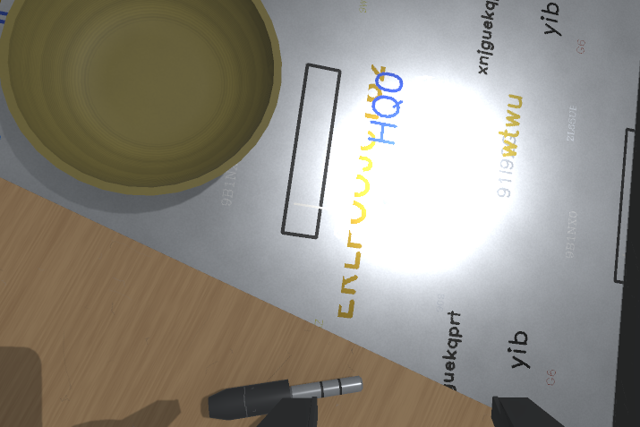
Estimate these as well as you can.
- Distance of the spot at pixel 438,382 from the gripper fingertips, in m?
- around 0.124 m
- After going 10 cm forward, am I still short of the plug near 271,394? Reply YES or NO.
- NO
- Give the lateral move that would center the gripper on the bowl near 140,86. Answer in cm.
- left 9.9 cm
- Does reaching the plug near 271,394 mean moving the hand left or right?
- left
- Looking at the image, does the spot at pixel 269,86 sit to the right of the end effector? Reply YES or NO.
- NO
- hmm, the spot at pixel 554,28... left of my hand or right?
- right
